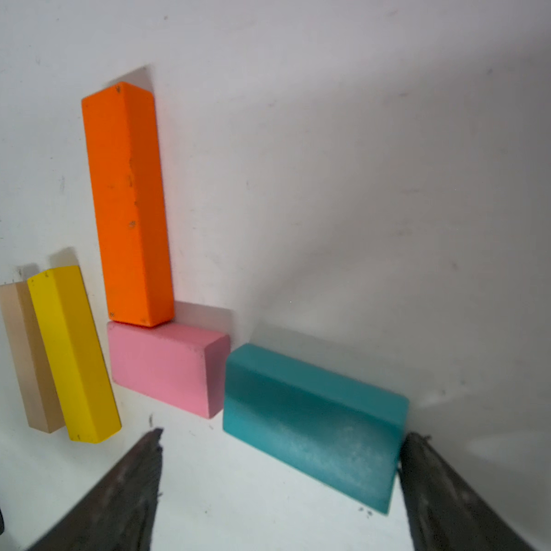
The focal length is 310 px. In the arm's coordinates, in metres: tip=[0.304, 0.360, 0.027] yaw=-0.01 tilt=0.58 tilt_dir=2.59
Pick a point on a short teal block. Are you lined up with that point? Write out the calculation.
Short teal block: pixel (314, 419)
Spot straight below the gripper: (290, 450)
Error right in the picture ~ 0.008 m
Error up in the picture ~ 0.012 m
Picture right, in the arm's axes = (cos(yaw), sin(yaw)) = (cos(-0.01), sin(-0.01)) = (1.000, -0.010)
Picture up, in the arm's axes = (-sin(yaw), cos(yaw)) = (0.010, 1.000)
Move = error right * picture right + error up * picture up = 0.008 * (1.000, -0.010) + 0.012 * (0.010, 1.000) = (0.008, 0.012) m
Target = tip + move = (0.304, 0.360) + (0.008, 0.012) = (0.312, 0.372) m
Distance to move = sqrt(0.008**2 + 0.012**2) = 0.014 m
Lined up (within 0.02 m)? 0.014 < 0.02, so yes
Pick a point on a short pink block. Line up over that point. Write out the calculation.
Short pink block: pixel (165, 370)
Spot straight below the gripper: (290, 450)
Error right in the picture ~ -0.055 m
Error up in the picture ~ 0.010 m
Picture right, in the arm's axes = (cos(yaw), sin(yaw)) = (cos(-0.01), sin(-0.01)) = (1.000, -0.010)
Picture up, in the arm's axes = (-sin(yaw), cos(yaw)) = (0.010, 1.000)
Move = error right * picture right + error up * picture up = -0.055 * (1.000, -0.010) + 0.010 * (0.010, 1.000) = (-0.055, 0.011) m
Target = tip + move = (0.304, 0.360) + (-0.055, 0.011) = (0.249, 0.371) m
Distance to move = sqrt((-0.055)**2 + 0.011**2) = 0.056 m
Lined up before the move (within 0.02 m)? 0.056 >= 0.02, so no
